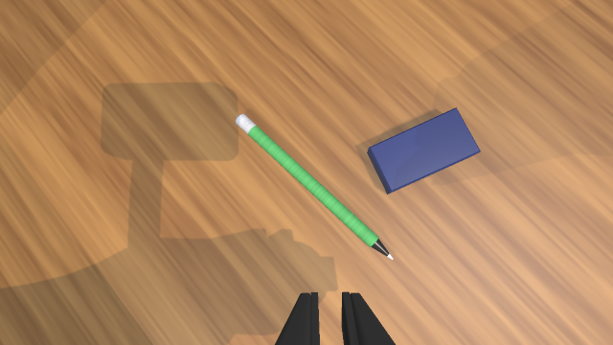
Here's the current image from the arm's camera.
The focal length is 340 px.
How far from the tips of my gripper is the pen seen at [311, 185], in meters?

0.078 m

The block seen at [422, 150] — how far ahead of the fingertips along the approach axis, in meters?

0.070 m

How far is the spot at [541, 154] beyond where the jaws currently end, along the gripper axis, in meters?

0.079 m

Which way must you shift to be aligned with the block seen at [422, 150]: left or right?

Right

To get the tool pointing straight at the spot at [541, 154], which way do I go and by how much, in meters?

Right by 0.113 m, then up by 0.033 m

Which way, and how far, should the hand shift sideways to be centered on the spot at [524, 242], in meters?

Right by 0.101 m

